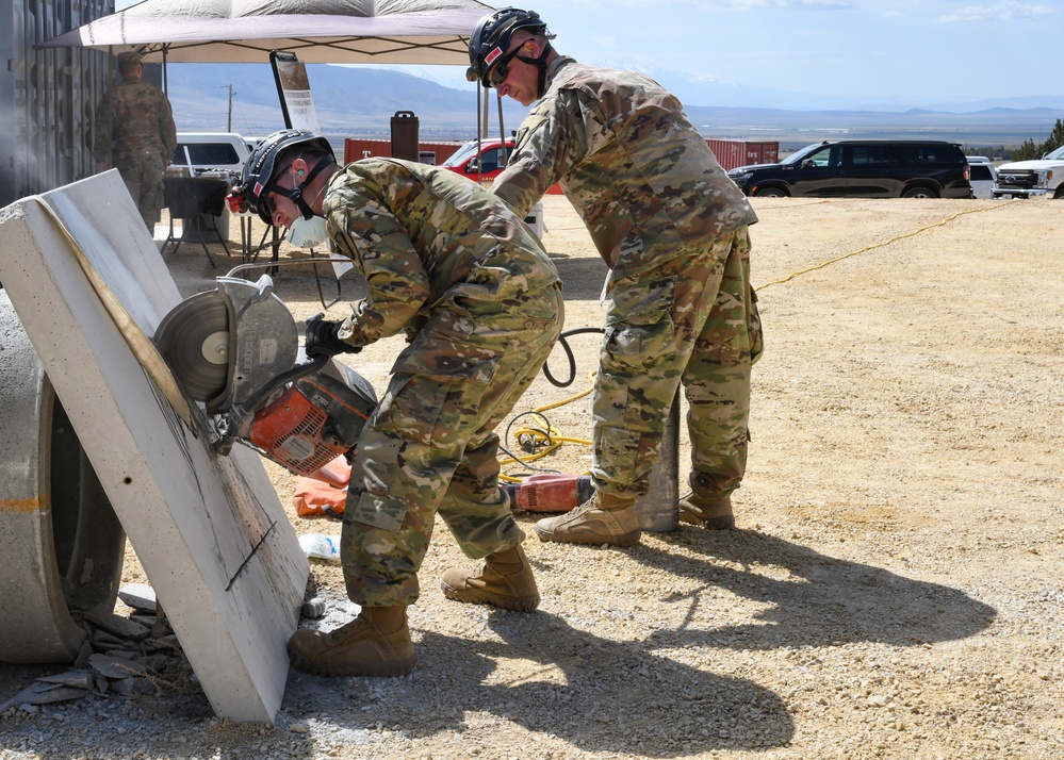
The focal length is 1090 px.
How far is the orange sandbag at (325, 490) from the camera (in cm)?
525.0
